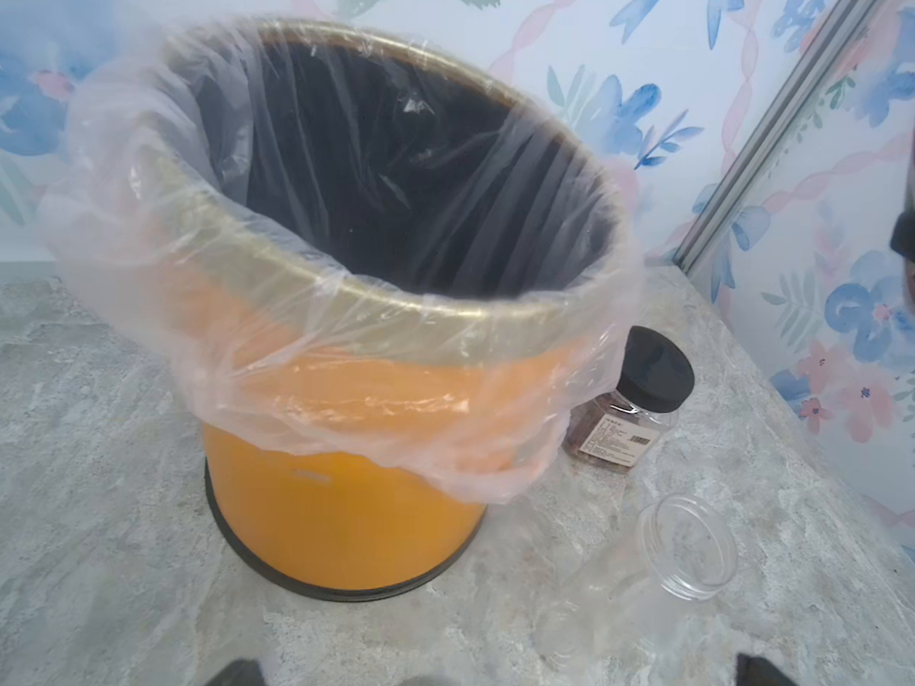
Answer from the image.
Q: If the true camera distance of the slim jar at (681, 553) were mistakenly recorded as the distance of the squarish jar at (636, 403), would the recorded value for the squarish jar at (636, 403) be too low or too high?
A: Too low.
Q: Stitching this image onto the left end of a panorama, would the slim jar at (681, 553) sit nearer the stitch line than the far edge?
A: Yes.
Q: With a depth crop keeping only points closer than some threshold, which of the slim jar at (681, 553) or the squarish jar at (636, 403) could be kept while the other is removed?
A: The slim jar.
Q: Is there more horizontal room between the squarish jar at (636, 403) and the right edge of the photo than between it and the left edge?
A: No.
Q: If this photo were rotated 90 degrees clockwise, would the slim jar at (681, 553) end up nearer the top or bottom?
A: Bottom.
